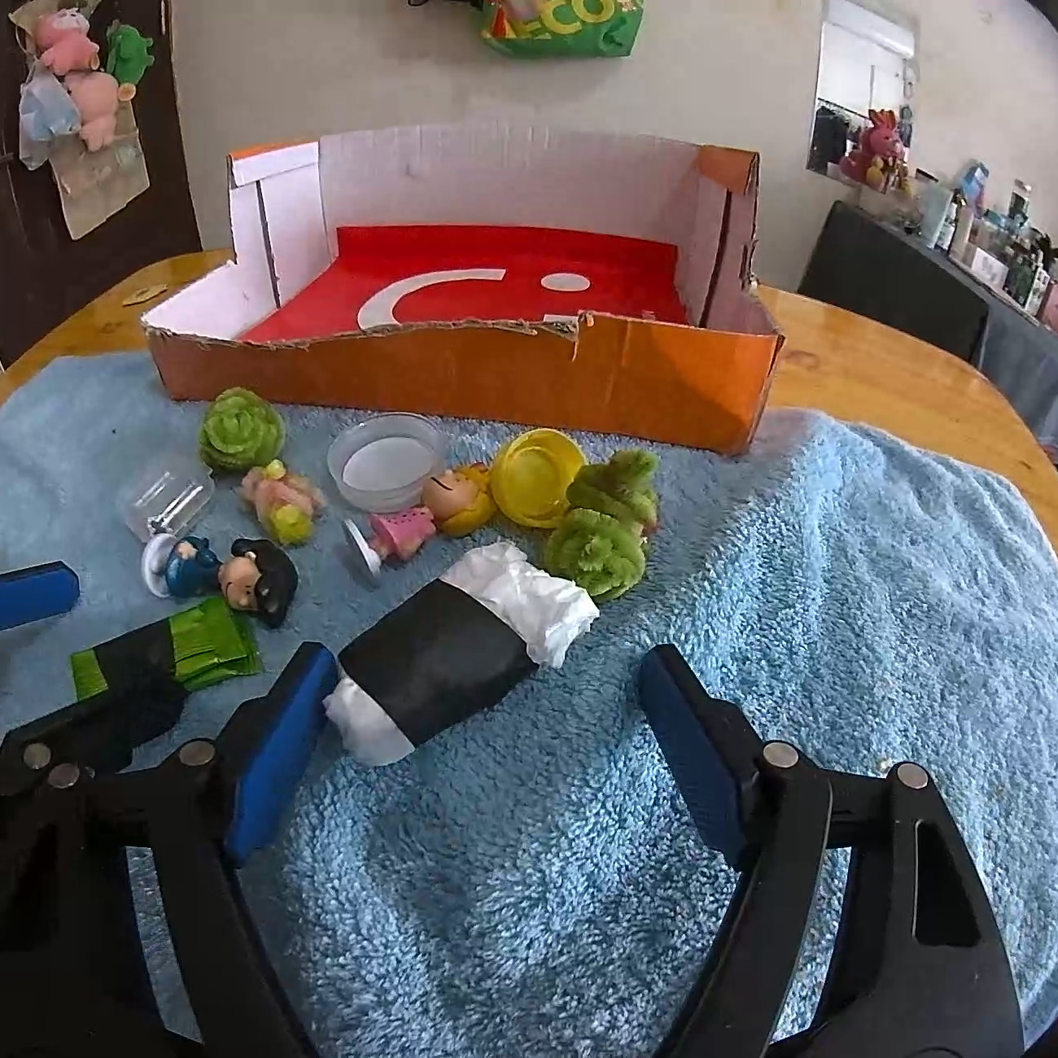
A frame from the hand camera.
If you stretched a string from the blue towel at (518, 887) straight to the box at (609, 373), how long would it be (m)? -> 0.152 metres.
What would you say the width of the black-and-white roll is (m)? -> 0.031 metres.
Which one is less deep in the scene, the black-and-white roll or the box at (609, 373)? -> The black-and-white roll.
